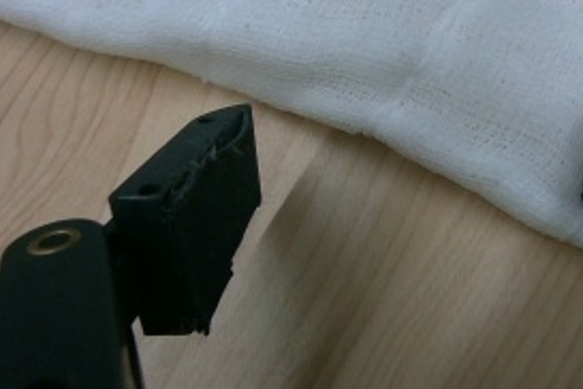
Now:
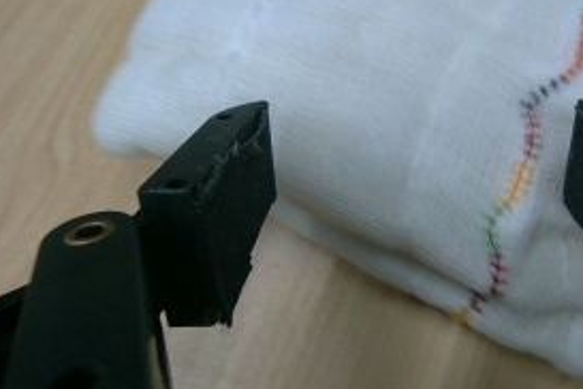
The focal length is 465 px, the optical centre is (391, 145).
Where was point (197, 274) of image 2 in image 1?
on the gripper
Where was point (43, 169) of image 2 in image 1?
out of view
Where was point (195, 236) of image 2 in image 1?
on the gripper
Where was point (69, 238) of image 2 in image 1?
on the gripper
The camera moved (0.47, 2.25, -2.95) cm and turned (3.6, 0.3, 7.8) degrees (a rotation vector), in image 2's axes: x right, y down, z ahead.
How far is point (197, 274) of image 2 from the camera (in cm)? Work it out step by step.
Match in image 1: it moves with the camera, so can't triangulate
Depth ≈ 7.0 cm
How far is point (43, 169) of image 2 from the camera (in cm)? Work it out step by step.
Match in image 1: out of view, so can't triangulate
Depth ≈ 14.4 cm
